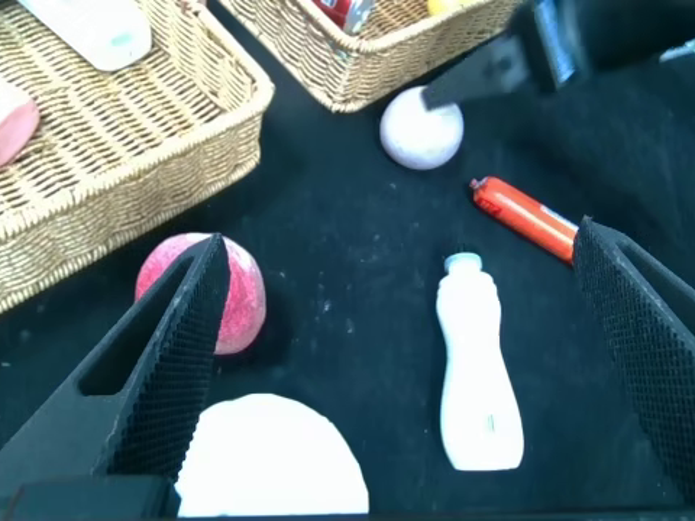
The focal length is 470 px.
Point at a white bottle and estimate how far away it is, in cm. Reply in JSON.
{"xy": [479, 413], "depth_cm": 26.7}
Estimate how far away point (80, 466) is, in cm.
6.4
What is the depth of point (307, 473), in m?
0.229
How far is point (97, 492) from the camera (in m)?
0.060
